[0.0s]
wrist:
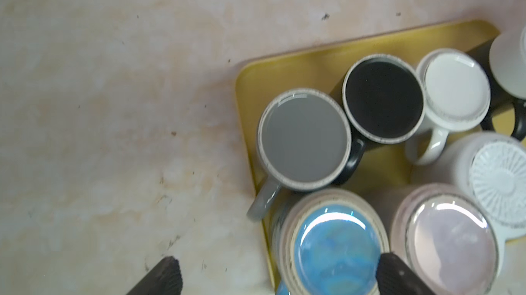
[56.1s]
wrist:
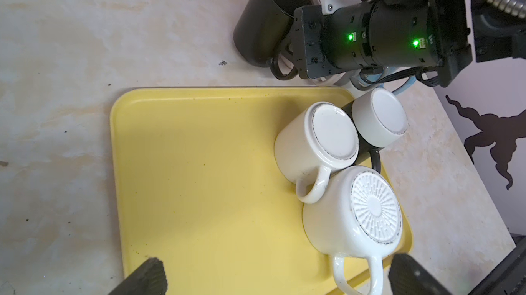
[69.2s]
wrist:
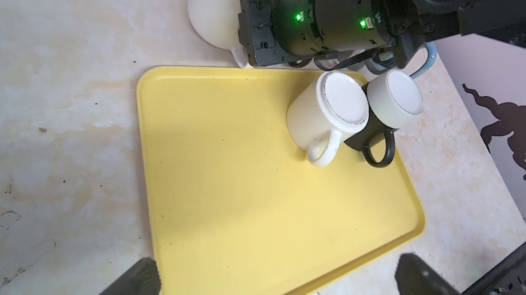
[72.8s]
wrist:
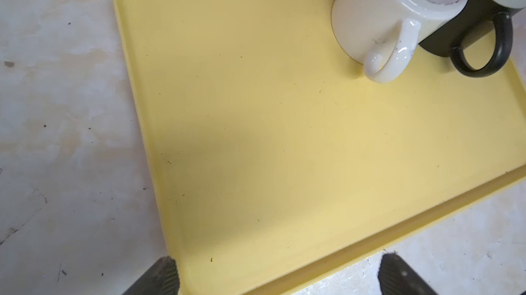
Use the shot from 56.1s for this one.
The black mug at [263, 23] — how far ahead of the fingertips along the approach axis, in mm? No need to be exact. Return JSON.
{"estimate_mm": 288}
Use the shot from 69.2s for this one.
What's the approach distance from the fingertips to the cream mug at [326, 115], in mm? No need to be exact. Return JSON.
{"estimate_mm": 209}
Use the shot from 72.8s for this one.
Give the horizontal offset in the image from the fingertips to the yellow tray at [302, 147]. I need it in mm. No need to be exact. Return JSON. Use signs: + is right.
{"right_mm": 25}
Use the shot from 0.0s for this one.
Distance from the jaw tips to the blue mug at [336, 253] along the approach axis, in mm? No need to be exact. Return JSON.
{"estimate_mm": 67}
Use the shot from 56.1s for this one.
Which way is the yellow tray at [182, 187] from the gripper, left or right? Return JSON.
{"estimate": "left"}
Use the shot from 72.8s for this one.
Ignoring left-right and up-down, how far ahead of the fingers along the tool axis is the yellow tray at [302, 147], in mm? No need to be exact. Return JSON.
{"estimate_mm": 131}
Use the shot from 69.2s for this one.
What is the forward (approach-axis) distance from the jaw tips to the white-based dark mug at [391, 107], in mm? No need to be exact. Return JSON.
{"estimate_mm": 244}
